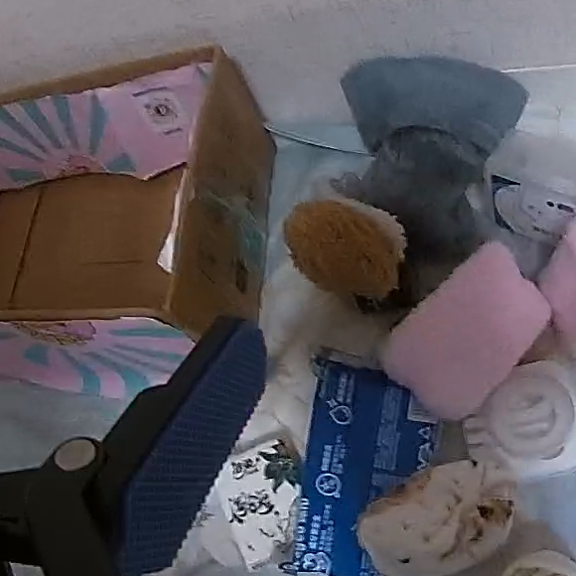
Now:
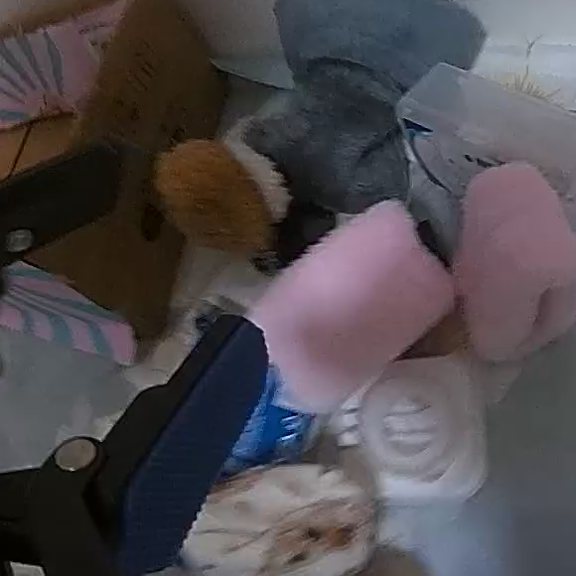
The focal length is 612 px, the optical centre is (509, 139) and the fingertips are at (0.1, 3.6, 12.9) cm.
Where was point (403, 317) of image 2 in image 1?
[518, 334]
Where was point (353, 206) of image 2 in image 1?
[455, 248]
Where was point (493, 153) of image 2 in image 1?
out of view
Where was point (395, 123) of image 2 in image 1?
[481, 179]
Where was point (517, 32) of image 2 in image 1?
[549, 100]
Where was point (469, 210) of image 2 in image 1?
[564, 246]
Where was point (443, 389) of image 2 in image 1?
[552, 386]
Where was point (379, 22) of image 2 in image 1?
[460, 95]
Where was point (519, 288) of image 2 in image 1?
out of view
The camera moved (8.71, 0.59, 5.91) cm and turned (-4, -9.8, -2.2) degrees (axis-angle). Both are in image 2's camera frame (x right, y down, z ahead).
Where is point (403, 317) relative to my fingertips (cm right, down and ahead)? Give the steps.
Match in image 1: (518, 334)
Lens distortion: small
Corrected for the turn = (518, 334) rotated by (4, 9.8, 2.2) degrees = (616, 293)
Shift in x = 616 - 403 = 213 px
Pixels from centre = 616 - 509 = 107 px
Depth = (focal length * move right - pixels from centre * move ahead) / shift = (612 * 8.71 - 107 * 5.91) / 213 = (5330.52 - 632.37) / 213 = 4698.15 / 213 = 22.1 cm
Right of the camera ≈ -4.0 cm
Down from the camera ≈ 6.7 cm
From the fingertips = (right, down, depth) - fingertips = (-4.0, 6.7, 22.1) - (0.1, 3.6, 12.9) = (-4.1, 3.1, 9.2) cm
Between the fingers? no
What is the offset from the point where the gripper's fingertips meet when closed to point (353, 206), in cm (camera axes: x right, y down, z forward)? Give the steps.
Match in image 1: (455, 248)
Lens distortion: small
Corrected for the turn = (455, 248) rotated by (4, 9.8, 2.2) degrees = (557, 204)
Shift in x = 557 - 353 = 204 px
Pixels from centre = 557 - 509 = 48 px
Depth = (focal length * move right - pixels from centre * move ahead) / shift = (612 * 8.71 - 48 * 5.91) / 204 = (5330.52 - 283.68) / 204 = 5046.84 / 204 = 24.7 cm
Right of the camera ≈ -6.5 cm
Down from the camera ≈ 2.8 cm
From the fingertips = (right, down, depth) - fingertips = (-6.5, 2.8, 24.7) - (0.1, 3.6, 12.9) = (-6.6, -0.8, 11.8) cm
Between the fingers? no
